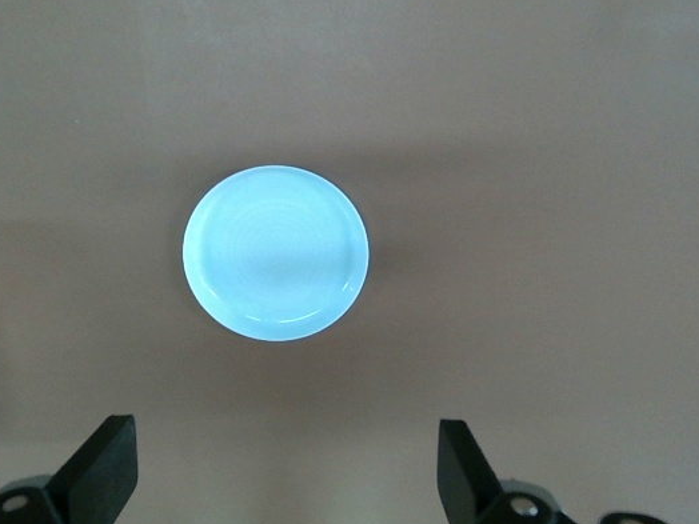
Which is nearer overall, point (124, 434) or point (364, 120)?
point (124, 434)

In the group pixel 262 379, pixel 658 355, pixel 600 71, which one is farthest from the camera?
pixel 658 355

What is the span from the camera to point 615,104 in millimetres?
511

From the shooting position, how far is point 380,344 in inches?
22.56

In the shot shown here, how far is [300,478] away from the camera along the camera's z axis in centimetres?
62.3

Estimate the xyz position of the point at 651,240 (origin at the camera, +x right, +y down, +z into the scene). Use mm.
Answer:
(323, -23, 563)

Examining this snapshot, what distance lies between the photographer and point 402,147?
1.652 feet

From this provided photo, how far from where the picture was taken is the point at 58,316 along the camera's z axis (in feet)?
1.728

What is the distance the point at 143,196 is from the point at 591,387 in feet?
1.779

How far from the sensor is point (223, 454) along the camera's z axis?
1.973 feet

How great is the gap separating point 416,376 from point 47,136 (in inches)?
17.87

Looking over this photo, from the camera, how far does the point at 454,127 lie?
0.502 m

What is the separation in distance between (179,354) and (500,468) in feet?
1.343

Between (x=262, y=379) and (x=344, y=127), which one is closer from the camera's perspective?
(x=344, y=127)

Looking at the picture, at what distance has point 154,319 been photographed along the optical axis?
539 mm

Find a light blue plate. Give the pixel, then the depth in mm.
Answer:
(276, 252), 524 mm

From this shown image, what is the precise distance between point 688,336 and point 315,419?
0.438 m

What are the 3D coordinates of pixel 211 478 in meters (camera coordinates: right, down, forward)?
(-0.164, 0.256, 0.611)
